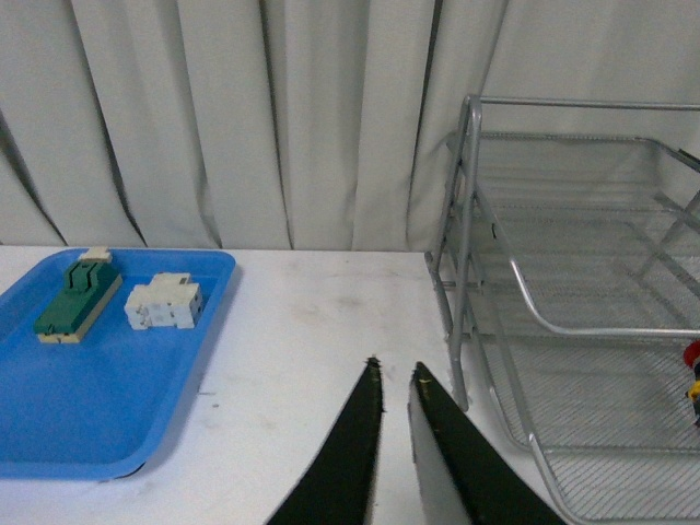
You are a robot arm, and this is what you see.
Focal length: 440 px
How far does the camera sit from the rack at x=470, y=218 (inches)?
The range from the camera to the rack at x=470, y=218 is 16 inches.
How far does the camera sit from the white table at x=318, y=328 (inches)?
The range from the camera to the white table at x=318, y=328 is 21 inches.
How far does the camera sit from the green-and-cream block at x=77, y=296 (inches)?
The range from the camera to the green-and-cream block at x=77, y=296 is 20 inches.
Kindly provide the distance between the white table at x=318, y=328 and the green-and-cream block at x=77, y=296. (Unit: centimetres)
The vector from the white table at x=318, y=328 to the green-and-cream block at x=77, y=296 has a length of 29 centimetres.
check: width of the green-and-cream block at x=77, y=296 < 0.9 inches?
nope
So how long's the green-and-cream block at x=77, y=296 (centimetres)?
Measured end to end, the green-and-cream block at x=77, y=296 is approximately 13 centimetres.
